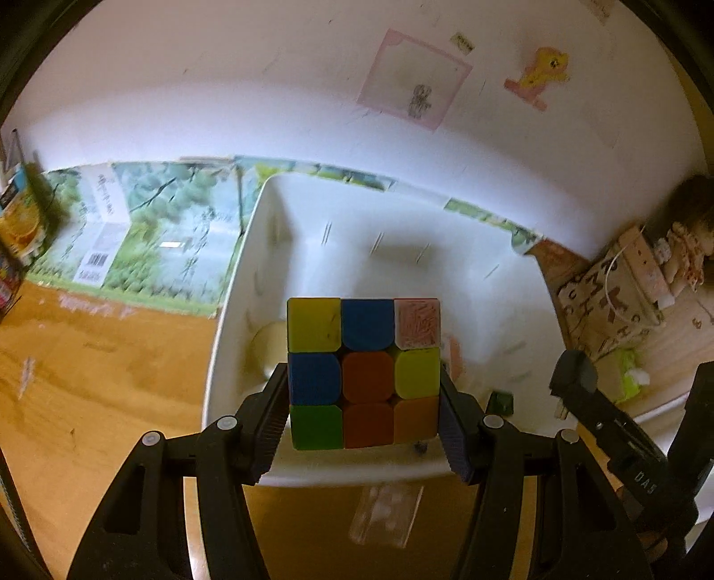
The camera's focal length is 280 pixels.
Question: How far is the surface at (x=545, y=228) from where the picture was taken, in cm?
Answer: 28.7 cm

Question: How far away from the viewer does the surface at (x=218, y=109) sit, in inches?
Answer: 6.5 in

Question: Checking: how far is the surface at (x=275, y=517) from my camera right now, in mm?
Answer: 161 mm

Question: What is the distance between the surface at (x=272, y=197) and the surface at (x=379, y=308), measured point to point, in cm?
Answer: 19.6 cm

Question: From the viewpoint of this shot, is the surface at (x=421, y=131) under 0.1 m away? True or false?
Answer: false

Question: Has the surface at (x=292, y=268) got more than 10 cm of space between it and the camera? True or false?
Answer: true

